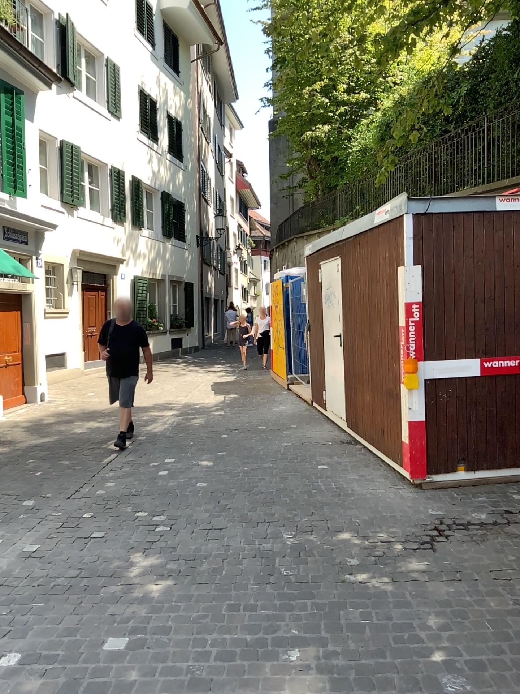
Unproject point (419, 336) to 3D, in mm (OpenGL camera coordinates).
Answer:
(1333, 74, -4852)

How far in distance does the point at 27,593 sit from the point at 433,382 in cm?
339

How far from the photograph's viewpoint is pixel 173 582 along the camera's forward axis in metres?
3.38

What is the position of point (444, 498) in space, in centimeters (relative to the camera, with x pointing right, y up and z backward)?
(146, -122, -460)

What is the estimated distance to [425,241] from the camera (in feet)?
16.0

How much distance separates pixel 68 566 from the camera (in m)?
3.66

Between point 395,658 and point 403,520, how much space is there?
1.66 meters

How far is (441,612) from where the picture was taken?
2939 mm

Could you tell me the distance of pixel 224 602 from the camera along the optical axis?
314 cm

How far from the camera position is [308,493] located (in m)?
4.87

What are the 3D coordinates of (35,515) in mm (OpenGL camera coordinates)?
(-1786, -1344, -4570)

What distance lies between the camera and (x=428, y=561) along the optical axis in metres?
3.52

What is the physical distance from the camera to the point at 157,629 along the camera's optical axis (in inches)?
114

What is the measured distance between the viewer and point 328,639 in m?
2.75

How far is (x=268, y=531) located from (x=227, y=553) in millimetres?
431
